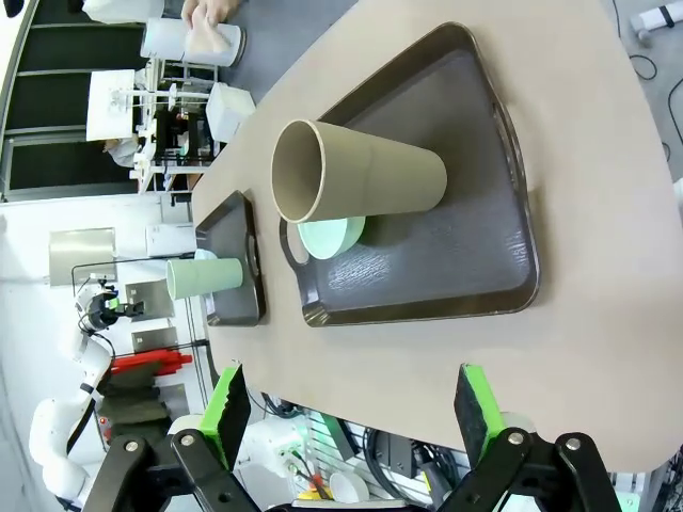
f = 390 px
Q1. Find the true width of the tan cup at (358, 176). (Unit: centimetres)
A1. 7.1 cm

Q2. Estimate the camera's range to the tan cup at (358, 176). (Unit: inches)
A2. 11.6 in

